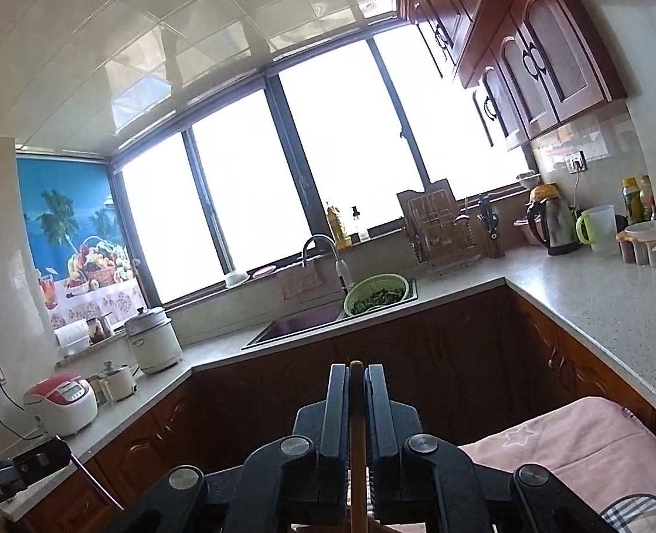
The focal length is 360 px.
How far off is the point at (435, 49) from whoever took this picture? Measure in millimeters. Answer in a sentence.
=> Relative to the camera, the point at (435, 49) sits at a depth of 1602 millimeters.
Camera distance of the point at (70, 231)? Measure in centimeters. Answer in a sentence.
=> The point at (70, 231) is at a depth of 171.5 centimeters.
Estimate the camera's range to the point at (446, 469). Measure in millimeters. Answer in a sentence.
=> The point at (446, 469) is at a depth of 64 millimeters.
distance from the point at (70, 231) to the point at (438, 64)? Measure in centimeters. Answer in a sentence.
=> The real-world distance between the point at (70, 231) and the point at (438, 64) is approximately 225.7 centimeters.
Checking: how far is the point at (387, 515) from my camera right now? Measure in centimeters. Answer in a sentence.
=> The point at (387, 515) lies at roughly 6.1 centimeters from the camera.
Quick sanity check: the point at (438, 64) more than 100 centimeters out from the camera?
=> Yes.
